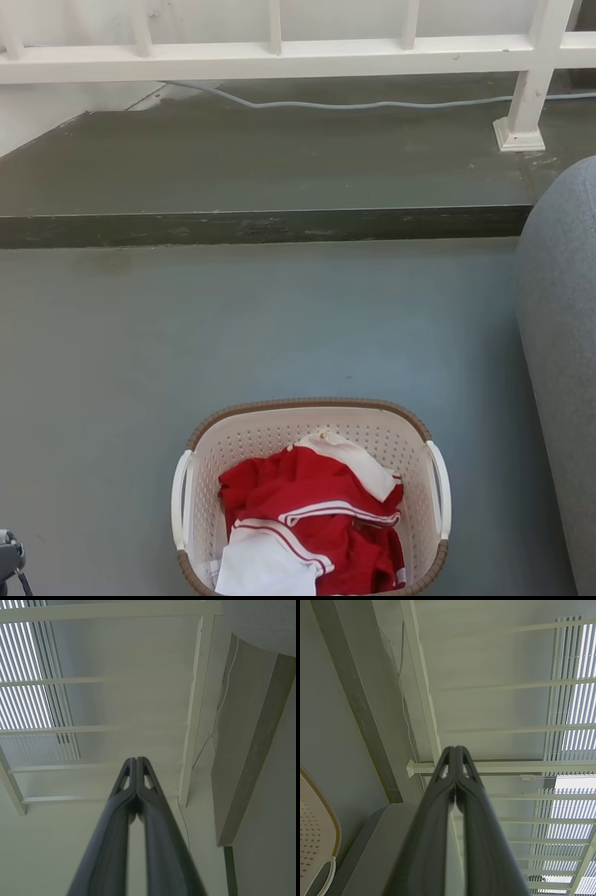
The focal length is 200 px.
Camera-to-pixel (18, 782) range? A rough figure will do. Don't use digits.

Forty-one inches.

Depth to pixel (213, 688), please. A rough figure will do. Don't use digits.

Thirty-nine inches.

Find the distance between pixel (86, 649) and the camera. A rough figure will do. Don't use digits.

Thirty-four inches.

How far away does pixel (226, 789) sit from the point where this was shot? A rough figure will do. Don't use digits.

Thirty-seven inches.

